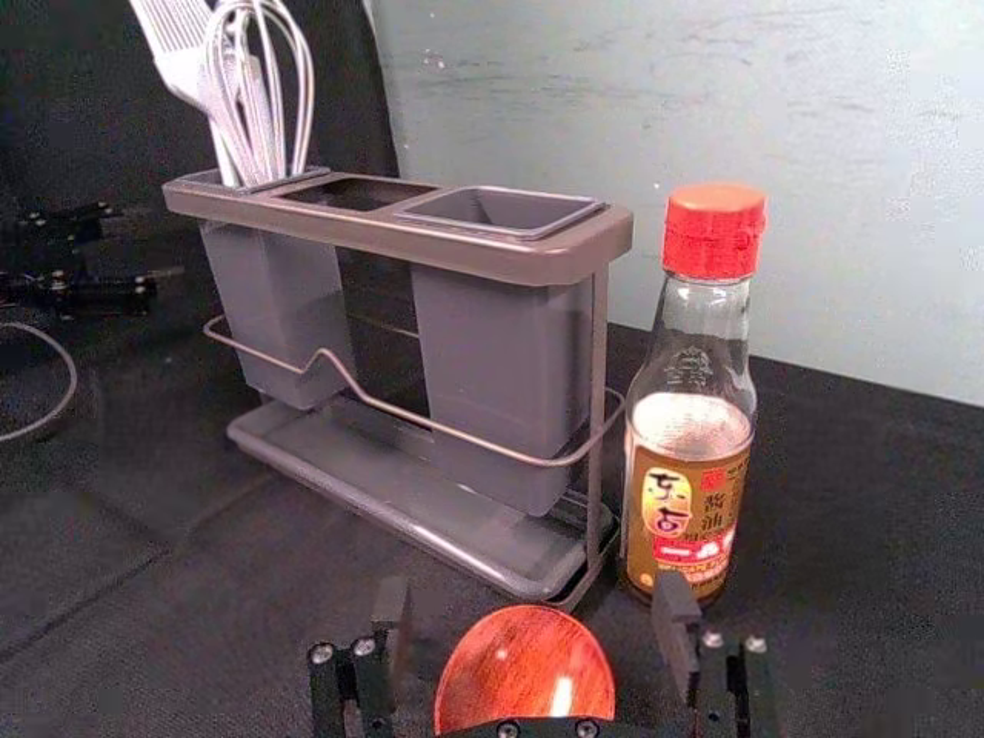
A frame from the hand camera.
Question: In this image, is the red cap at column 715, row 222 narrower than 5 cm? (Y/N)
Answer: Y

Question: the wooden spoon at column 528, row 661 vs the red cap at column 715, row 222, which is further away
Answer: the wooden spoon

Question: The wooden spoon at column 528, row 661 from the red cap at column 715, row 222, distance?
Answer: 0.160 m

